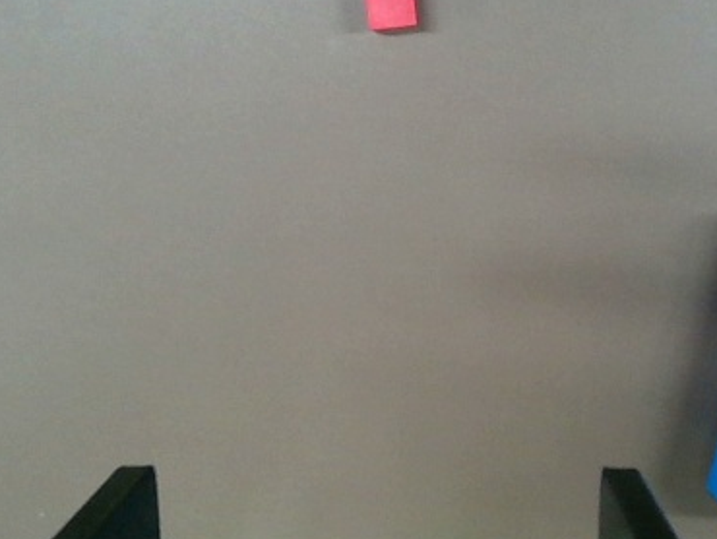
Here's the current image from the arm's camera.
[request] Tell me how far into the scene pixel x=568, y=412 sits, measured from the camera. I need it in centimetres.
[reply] Estimated at 65.4 cm.
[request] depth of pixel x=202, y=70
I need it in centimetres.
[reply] I'd estimate 60.4 cm.
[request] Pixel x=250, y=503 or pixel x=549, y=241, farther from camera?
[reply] Pixel x=250, y=503.
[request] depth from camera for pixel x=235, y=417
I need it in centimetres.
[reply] It's 69.4 cm away.
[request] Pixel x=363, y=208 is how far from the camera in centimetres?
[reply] That's 62.2 cm.
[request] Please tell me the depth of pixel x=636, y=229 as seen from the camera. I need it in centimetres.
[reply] About 59.9 cm from the camera.
